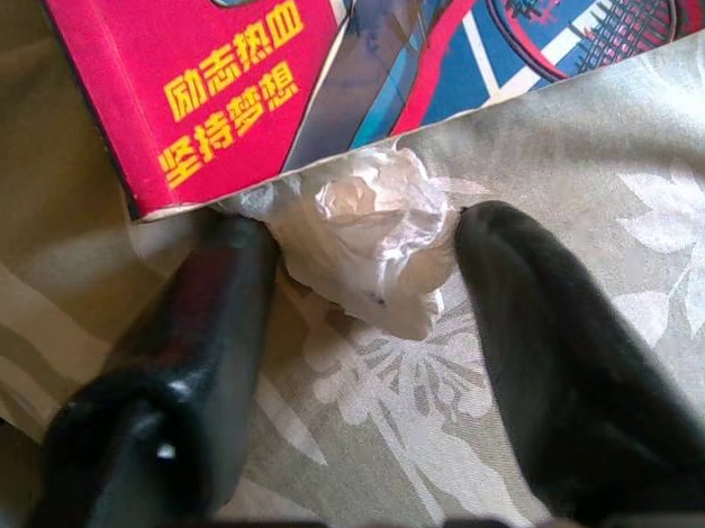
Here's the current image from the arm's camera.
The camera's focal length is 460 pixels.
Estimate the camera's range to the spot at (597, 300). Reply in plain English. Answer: The depth of the spot at (597, 300) is 2.5 inches.
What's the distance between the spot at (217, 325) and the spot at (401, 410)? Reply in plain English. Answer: Measured point to point, the spot at (217, 325) and the spot at (401, 410) are 2.4 inches apart.
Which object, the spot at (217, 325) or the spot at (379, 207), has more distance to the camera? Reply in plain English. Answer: Of the pair the spot at (217, 325) and the spot at (379, 207), the one farther out is the spot at (379, 207).
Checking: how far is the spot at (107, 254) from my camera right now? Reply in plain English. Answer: The range from the camera to the spot at (107, 254) is 3.7 inches.
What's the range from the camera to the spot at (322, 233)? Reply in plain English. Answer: The z-distance from the camera to the spot at (322, 233) is 3.6 inches.
